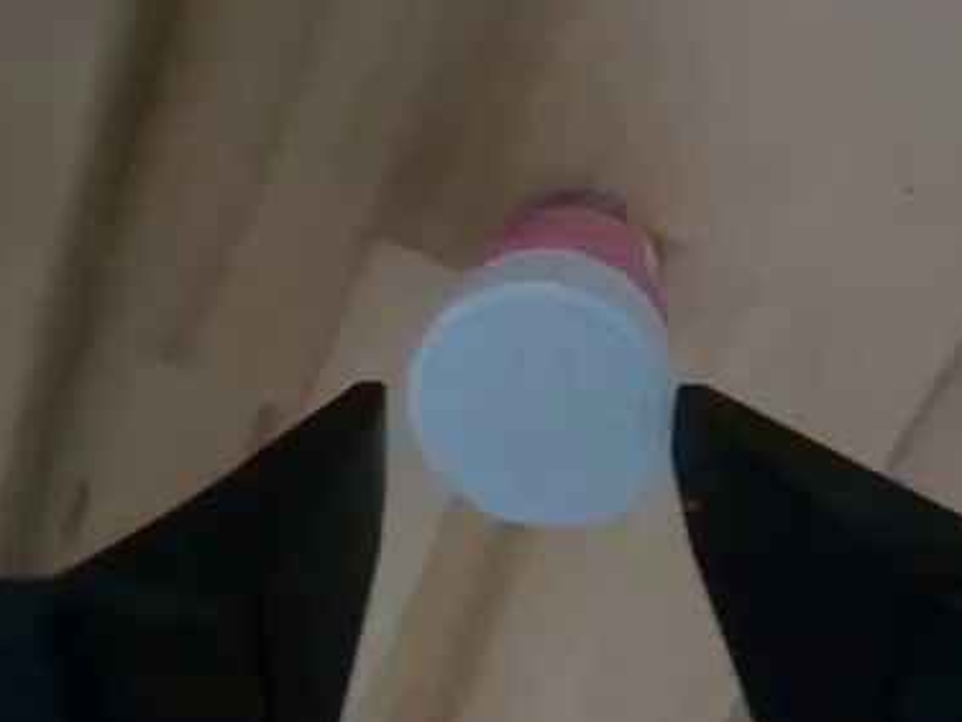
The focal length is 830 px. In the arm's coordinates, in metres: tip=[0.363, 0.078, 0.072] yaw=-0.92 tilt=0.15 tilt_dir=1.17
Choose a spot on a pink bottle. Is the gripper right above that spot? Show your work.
Pink bottle: at (546, 385)
Where the gripper would land: (545, 431)
Gap right in the image ≈ 0.000 m
Gap up in the image ≈ 0.008 m
Image right, in the arm's axes = (cos(yaw), sin(yaw)) = (cos(-0.92), sin(-0.92)) = (0.606, -0.796)
Image up, in the arm's axes = (-sin(yaw), cos(yaw)) = (0.796, 0.606)
Move = gap right × image right + gap up × image up = 0.000 × (0.606, -0.796) + 0.008 × (0.796, 0.606) = (0.006, 0.005) m
Target = tip + move = (0.363, 0.078) + (0.006, 0.005) = (0.369, 0.083) m
Length of the move = √(0.006² + 0.005²) = 0.008 m
Lined up (within 0.02 m)? 0.008 < 0.02, so yes
